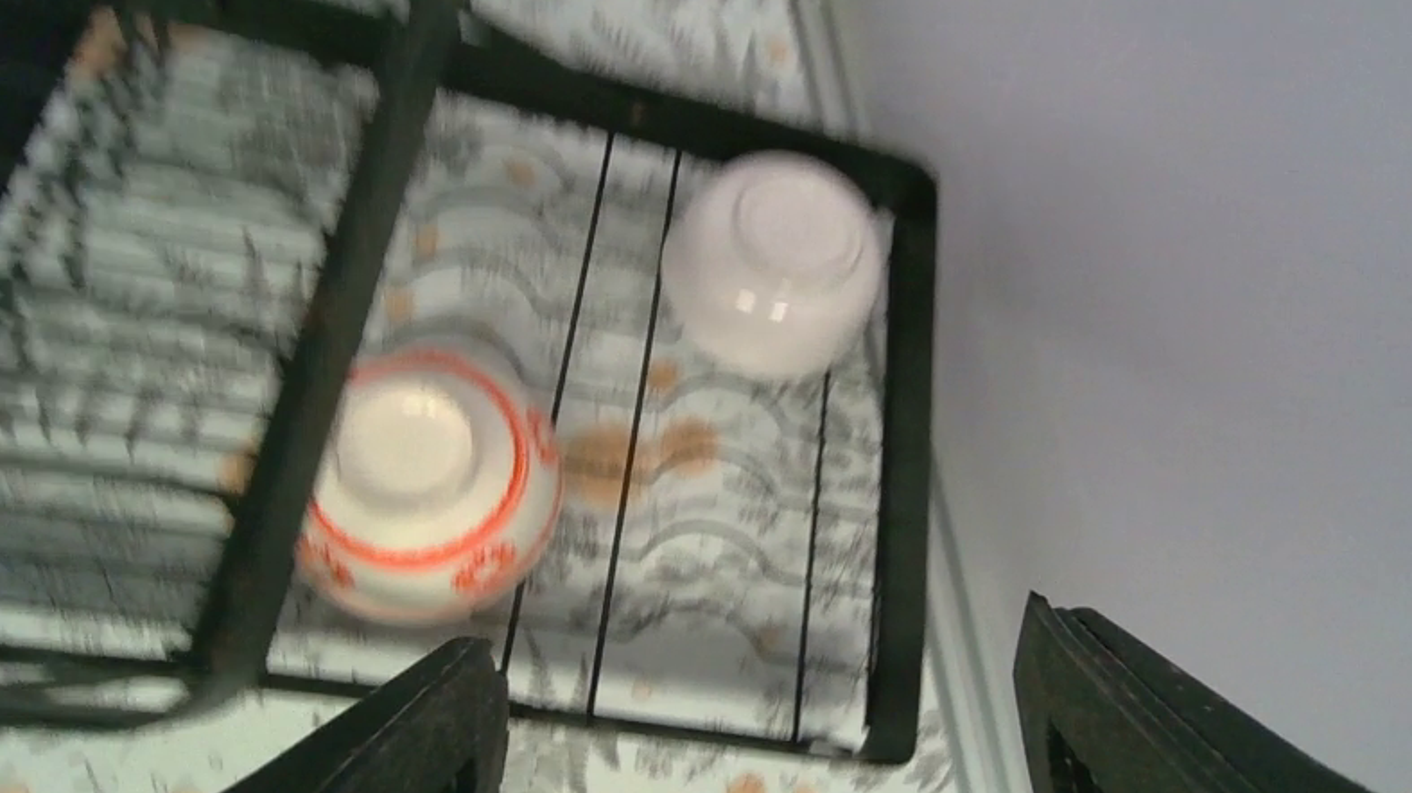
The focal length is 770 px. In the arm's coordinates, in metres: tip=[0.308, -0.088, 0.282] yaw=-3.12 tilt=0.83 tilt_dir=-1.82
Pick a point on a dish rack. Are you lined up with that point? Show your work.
Dish rack: at (76, 566)
Going straight down, the gripper lands at: (599, 678)
Gap right in the picture ≈ -0.210 m
Gap up in the picture ≈ 0.041 m
Picture right, in the arm's axes = (cos(yaw), sin(yaw)) = (cos(-3.12), sin(-3.12)) = (-1.000, -0.022)
Picture up, in the arm's axes = (-sin(yaw), cos(yaw)) = (0.022, -1.000)
Move = gap right × picture right + gap up × picture up = -0.210 × (-1.000, -0.022) + 0.041 × (0.022, -1.000) = (0.211, -0.036) m
New position = tip + move = (0.308, -0.088) + (0.211, -0.036) = (0.519, -0.124) m
Length of the move = √(0.211² + (-0.036)²) = 0.214 m
Lined up (within 0.02 m)? 0.214 ≥ 0.02, so no
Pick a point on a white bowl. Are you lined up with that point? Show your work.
White bowl: at (774, 244)
Going straight down, the gripper lands at: (599, 678)
Gap right in the picture ≈ 0.060 m
Gap up in the picture ≈ 0.183 m
Picture right, in the arm's axes = (cos(yaw), sin(yaw)) = (cos(-3.12), sin(-3.12)) = (-1.000, -0.022)
Picture up, in the arm's axes = (-sin(yaw), cos(yaw)) = (0.022, -1.000)
Move = gap right × picture right + gap up × picture up = 0.060 × (-1.000, -0.022) + 0.183 × (0.022, -1.000) = (-0.056, -0.184) m
New position = tip + move = (0.308, -0.088) + (-0.056, -0.184) = (0.252, -0.272) m
Length of the move = √((-0.056)² + (-0.184)²) = 0.192 m
Lined up (within 0.02 m)? 0.192 ≥ 0.02, so no
